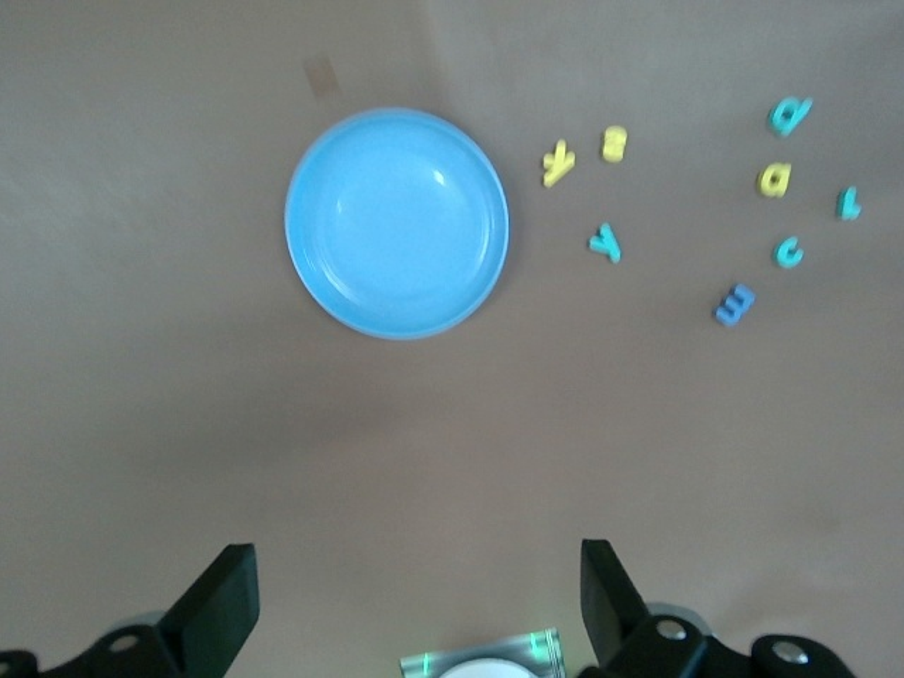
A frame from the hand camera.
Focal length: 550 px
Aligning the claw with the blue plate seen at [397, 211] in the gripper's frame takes 0.044 metres to the left and 0.154 metres up.
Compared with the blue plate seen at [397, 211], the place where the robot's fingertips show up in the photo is lower.
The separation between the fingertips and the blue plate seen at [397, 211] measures 0.383 metres.
